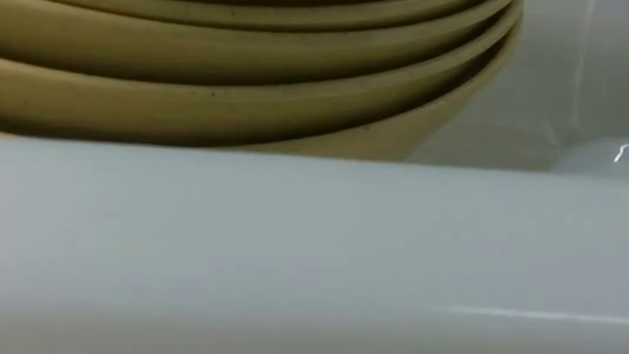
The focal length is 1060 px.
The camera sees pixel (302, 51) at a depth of 222 millimetres.
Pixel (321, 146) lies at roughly 240 millimetres from the camera.
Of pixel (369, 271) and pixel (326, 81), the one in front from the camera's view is pixel (369, 271).
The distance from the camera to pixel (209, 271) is 106 millimetres.
